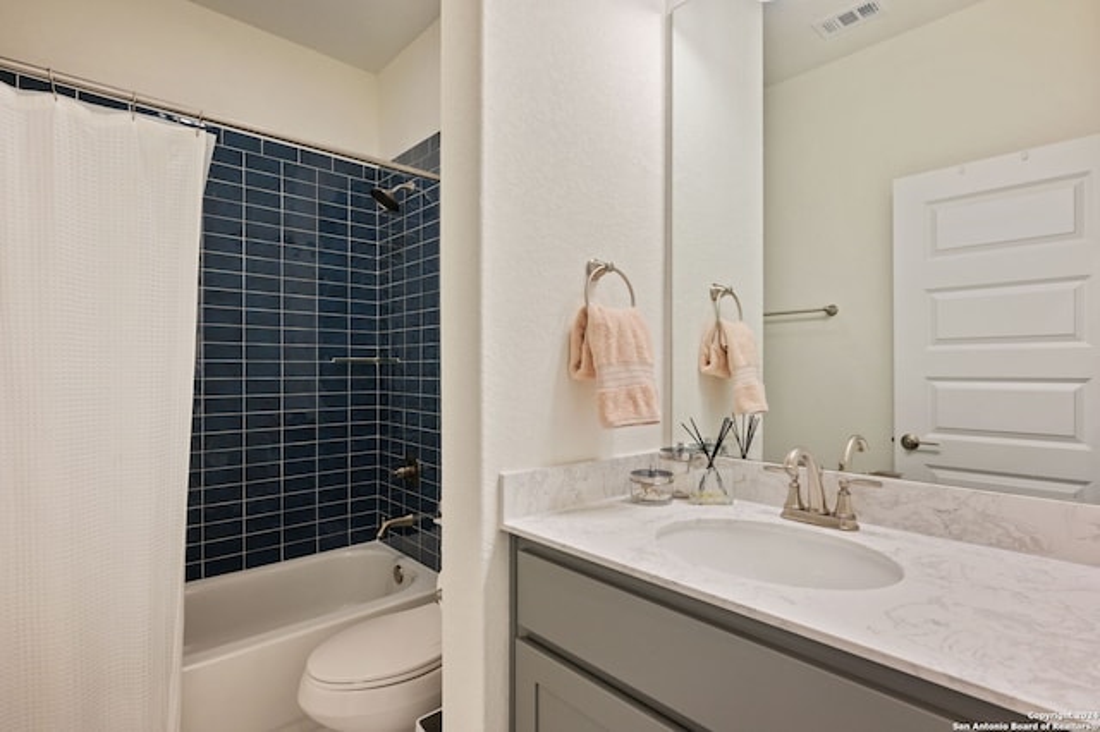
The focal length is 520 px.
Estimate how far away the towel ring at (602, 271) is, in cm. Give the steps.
Edge pixels: (583, 295), (635, 295)
True size ≈ 12.4 cm
Apparent size = 635 - 583 = 52 px
Distance = focal length × true size / apparent size = 520 × 12.4 / 52 = 124.0 cm
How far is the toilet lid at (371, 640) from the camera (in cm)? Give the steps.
Edge pixels: (304, 672), (441, 636)
True size ≈ 41.5 cm
Apparent size = √((441 - 304)² + (672 - 636)²) = 142 px
Distance = focal length × true size / apparent size = 520 × 41.5 / 142 = 152.0 cm
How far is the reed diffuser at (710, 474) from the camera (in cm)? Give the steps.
Edge pixels: (724, 417), (724, 505)
True size ≈ 21.3 cm
Apparent size = 505 - 417 = 88 px
Distance = focal length × true size / apparent size = 520 × 21.3 / 88 = 125.9 cm
